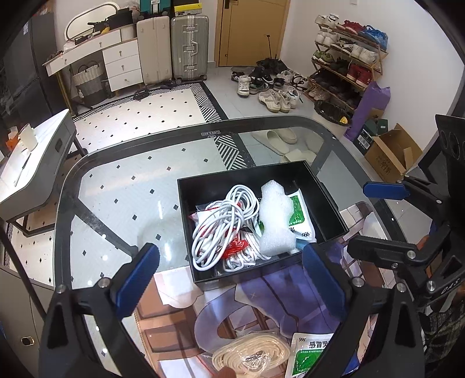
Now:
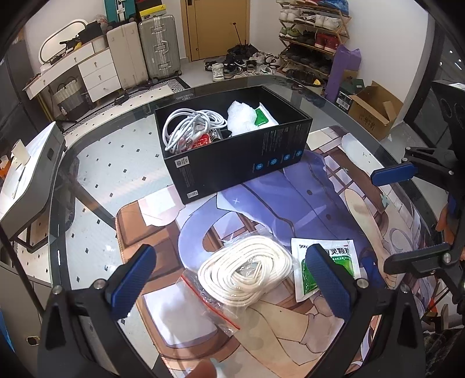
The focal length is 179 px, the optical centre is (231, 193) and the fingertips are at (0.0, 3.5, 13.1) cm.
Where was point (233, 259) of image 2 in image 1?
[243, 352]
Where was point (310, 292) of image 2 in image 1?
[298, 373]
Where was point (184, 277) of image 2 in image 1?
[197, 355]
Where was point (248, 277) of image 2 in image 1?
[253, 366]
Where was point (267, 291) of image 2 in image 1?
[265, 372]
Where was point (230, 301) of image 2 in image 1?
out of view
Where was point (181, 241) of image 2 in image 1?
[198, 326]
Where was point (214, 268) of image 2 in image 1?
[226, 357]
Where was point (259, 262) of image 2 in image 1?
[264, 355]
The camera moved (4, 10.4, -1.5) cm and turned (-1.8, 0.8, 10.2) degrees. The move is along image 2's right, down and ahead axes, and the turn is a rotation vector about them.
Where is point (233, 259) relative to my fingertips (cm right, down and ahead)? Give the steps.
In image 1: (243, 352)
Lens distortion: too large to triangulate
Estimated depth ≈ 15.8 cm
Right of the camera ≈ 0.1 cm
Down from the camera ≈ 6.2 cm
Offset = (right, down, depth) - fingertips = (0.1, 6.2, 15.8) - (0.0, 3.5, 13.1) = (0.1, 2.7, 2.7) cm
Between the fingers? no
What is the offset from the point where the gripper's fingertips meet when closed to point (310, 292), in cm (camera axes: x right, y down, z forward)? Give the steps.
In image 1: (298, 373)
Lens distortion: too large to triangulate
Estimated depth ≈ 14.3 cm
Right of the camera ≈ 7.8 cm
Down from the camera ≈ 9.7 cm
Offset = (right, down, depth) - fingertips = (7.8, 9.7, 14.3) - (0.0, 3.5, 13.1) = (7.8, 6.2, 1.2) cm
Between the fingers? no
